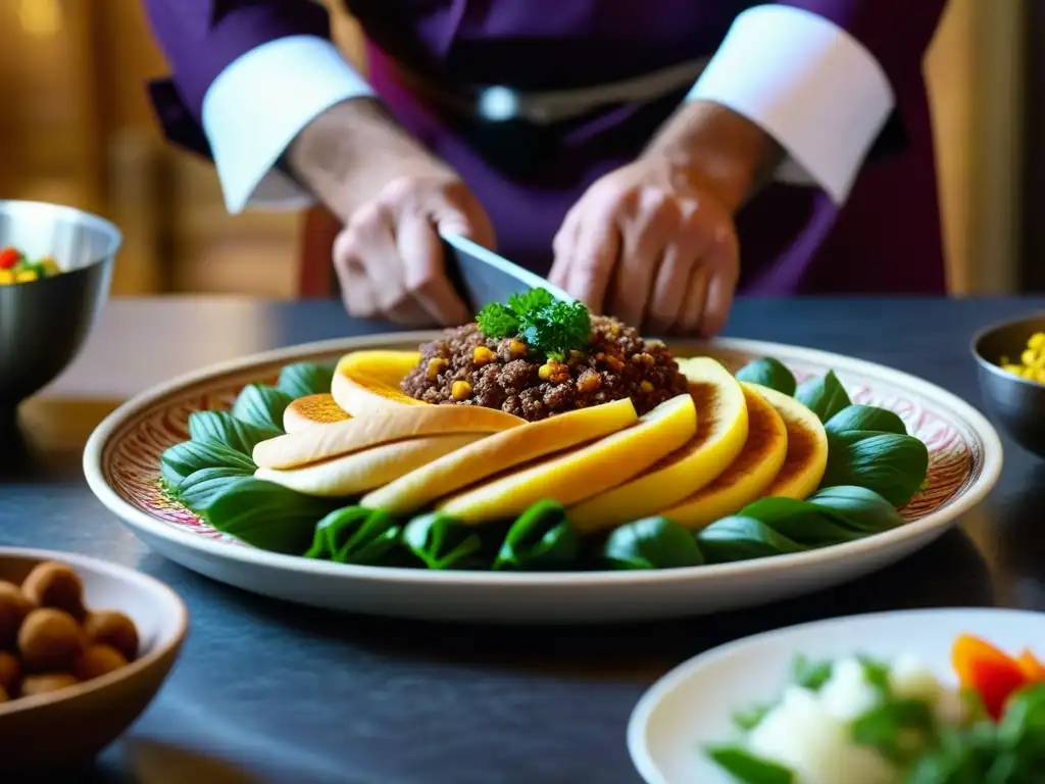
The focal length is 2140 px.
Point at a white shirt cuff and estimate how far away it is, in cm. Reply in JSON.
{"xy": [801, 91], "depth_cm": 142.3}
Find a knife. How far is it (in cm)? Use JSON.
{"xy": [488, 274], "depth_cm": 122.4}
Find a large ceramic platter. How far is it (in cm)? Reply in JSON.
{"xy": [529, 596], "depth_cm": 83.2}
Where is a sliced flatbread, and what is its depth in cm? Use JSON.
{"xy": [499, 454], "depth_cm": 89.1}
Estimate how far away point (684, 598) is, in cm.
84.0
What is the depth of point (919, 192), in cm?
171.9
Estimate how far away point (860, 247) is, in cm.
168.7
